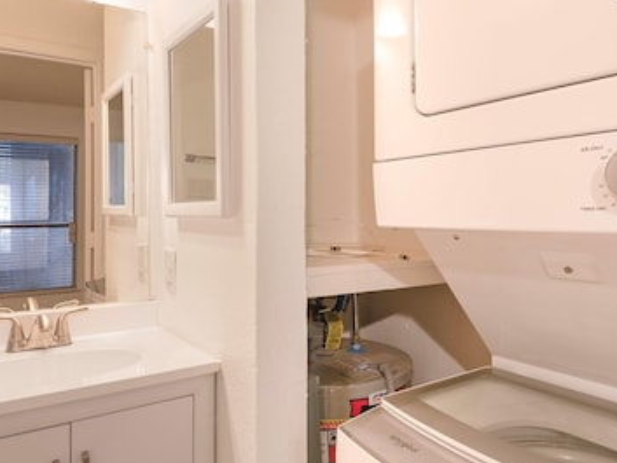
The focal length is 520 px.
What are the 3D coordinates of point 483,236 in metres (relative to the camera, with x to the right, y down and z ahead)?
(0.39, 0.01, 1.15)

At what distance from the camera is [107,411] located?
1537mm

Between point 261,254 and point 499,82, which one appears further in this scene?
point 261,254

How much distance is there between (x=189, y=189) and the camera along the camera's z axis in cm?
186

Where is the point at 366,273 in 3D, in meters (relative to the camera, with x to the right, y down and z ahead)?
(0.20, 0.14, 1.74)

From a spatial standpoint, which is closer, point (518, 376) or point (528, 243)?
point (528, 243)

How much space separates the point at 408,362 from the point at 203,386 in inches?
31.9

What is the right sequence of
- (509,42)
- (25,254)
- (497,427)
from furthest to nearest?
(25,254)
(497,427)
(509,42)

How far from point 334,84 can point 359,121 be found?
0.69ft

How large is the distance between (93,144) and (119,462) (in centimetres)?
125

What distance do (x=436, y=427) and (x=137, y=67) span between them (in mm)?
1872

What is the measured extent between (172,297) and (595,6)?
1743 millimetres

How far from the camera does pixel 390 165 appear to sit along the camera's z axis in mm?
1246

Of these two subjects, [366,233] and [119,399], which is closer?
[119,399]

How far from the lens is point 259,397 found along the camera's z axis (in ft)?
5.01

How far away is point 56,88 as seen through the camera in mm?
2115

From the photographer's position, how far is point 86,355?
192 centimetres

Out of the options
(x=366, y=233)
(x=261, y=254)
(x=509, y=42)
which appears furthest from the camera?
(x=366, y=233)

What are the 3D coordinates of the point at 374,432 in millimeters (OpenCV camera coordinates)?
(150, 446, 1161)

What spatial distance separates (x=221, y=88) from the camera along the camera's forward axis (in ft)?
5.10

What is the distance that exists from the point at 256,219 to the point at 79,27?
127 centimetres

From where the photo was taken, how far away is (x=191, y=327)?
76.1 inches

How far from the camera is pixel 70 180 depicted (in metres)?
2.15
